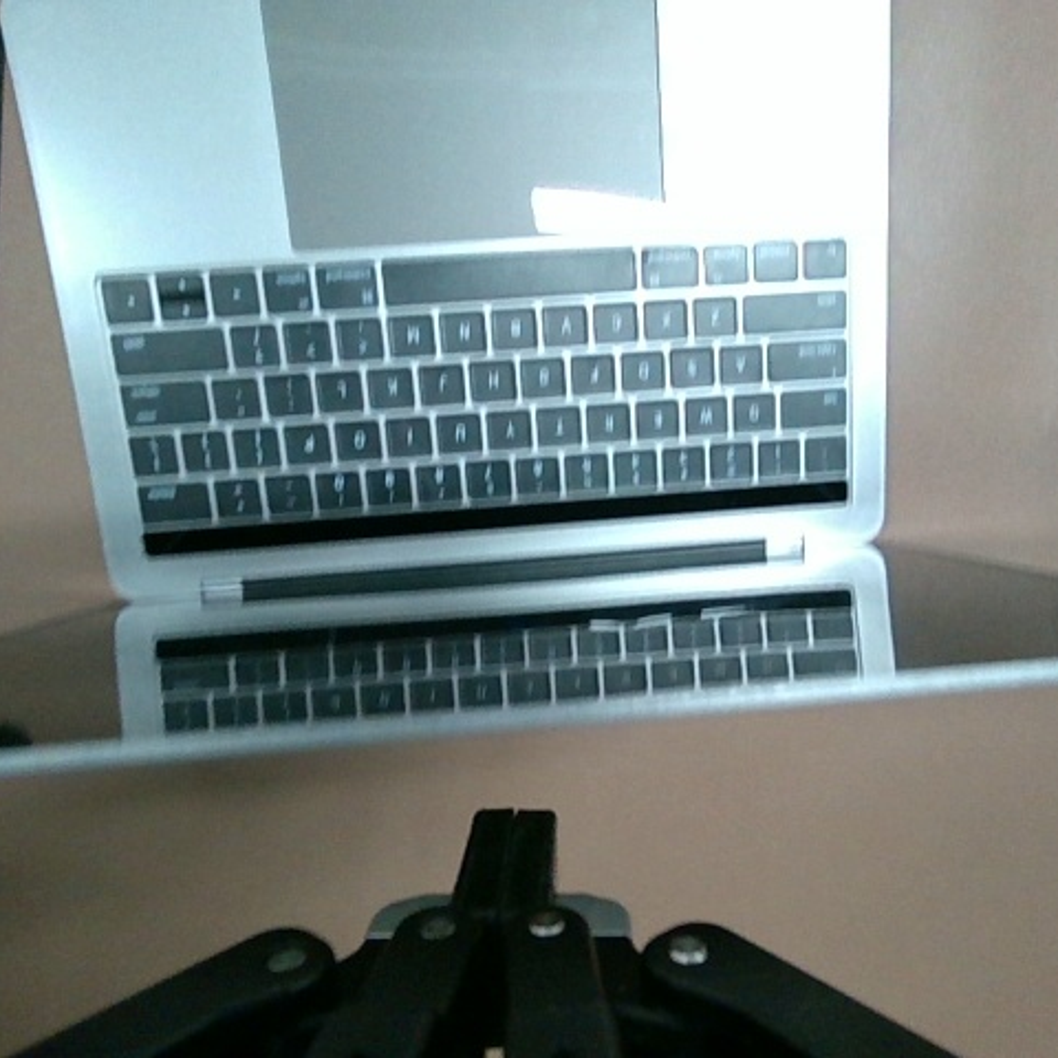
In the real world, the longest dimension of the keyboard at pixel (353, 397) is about 272 mm.
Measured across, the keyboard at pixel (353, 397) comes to 100 mm.
